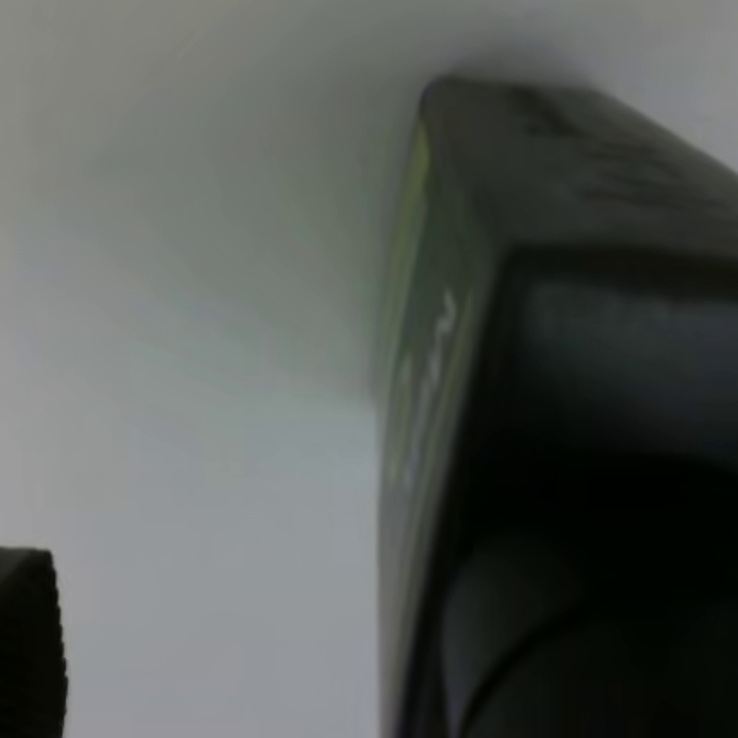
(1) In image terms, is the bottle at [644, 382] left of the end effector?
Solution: no
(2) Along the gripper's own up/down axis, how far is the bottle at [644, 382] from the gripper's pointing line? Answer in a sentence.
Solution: According to the wrist camera, the bottle at [644, 382] sits relative to the claw's center line at 0.037 m up.
